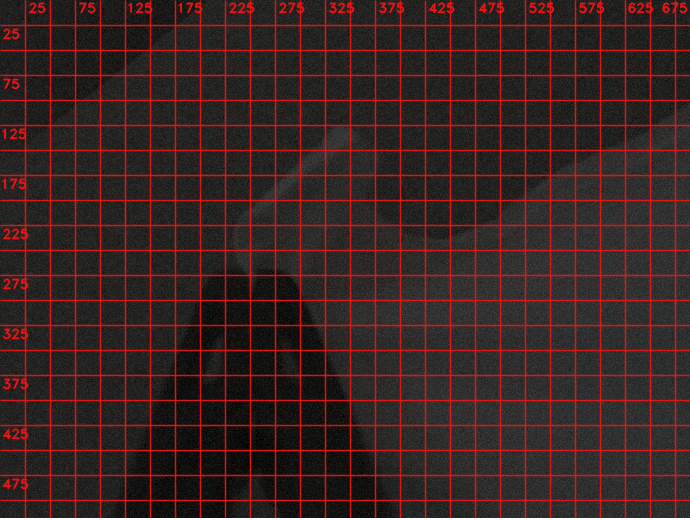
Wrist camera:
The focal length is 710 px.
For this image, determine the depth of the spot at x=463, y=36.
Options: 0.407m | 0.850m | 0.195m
0.195m
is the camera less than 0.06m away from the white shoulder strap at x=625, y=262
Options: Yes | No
No
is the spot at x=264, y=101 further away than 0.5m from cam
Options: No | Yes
No
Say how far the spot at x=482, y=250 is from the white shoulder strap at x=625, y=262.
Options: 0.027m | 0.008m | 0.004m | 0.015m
0.027m
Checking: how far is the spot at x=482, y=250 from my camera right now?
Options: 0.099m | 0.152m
0.152m
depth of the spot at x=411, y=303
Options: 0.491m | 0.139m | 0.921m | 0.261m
0.139m
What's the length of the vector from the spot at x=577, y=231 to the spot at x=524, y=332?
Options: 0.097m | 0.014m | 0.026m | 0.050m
0.026m
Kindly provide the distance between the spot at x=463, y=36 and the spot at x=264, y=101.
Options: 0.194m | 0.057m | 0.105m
0.057m
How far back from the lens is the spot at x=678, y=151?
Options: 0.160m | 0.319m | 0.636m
0.160m
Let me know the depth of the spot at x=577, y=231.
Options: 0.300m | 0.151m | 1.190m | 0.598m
0.151m
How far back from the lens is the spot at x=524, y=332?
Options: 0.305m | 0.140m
0.140m
